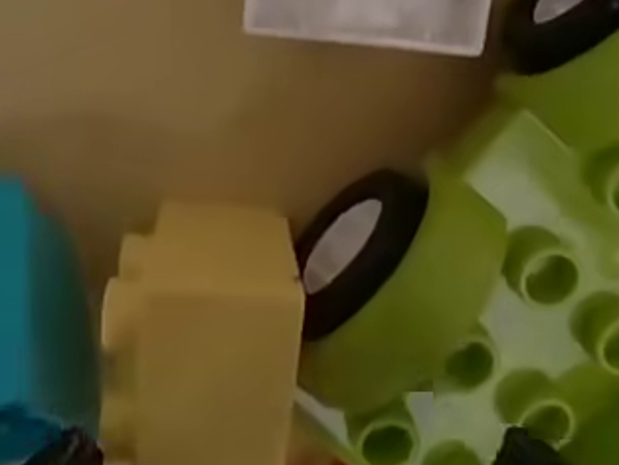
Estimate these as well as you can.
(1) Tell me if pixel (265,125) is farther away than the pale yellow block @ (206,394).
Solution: yep
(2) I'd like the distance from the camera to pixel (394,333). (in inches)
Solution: Around 3.9 in.
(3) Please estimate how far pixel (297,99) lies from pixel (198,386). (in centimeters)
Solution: Straight line: 4.7 cm.
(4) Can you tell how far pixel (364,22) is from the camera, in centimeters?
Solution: The depth is 10.3 cm.
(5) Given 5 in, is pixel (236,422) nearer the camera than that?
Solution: yep
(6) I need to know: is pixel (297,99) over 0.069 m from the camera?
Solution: yep
